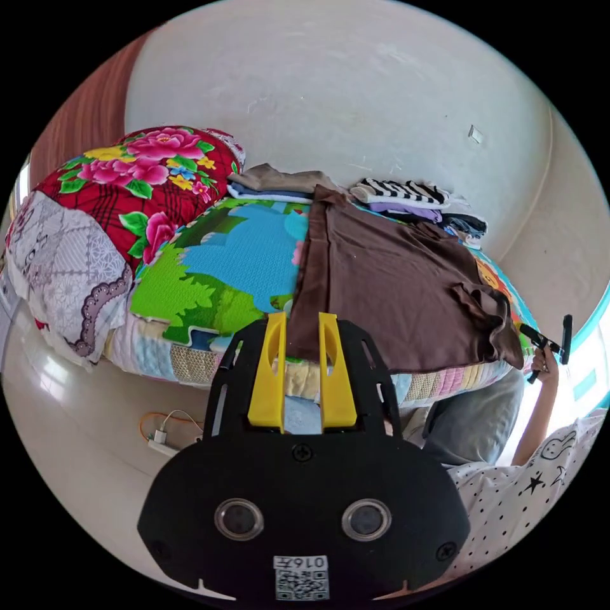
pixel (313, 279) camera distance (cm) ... 35.7
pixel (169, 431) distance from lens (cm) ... 62.6
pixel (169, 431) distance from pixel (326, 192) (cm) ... 135.2
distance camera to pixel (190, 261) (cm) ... 33.2
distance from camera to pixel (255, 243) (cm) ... 42.0
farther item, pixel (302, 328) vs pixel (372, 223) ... pixel (372, 223)
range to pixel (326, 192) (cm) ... 63.4
